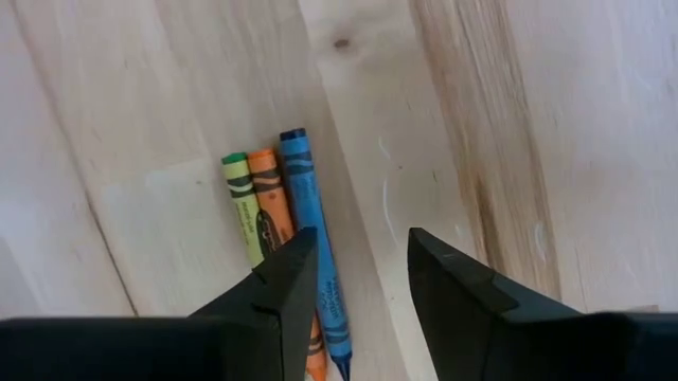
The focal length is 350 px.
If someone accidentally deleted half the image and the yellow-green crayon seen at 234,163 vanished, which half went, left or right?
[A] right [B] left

B

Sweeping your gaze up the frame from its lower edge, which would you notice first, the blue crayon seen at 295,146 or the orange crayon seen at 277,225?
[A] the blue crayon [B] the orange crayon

B

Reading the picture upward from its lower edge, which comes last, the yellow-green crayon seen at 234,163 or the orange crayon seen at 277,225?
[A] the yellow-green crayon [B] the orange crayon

A

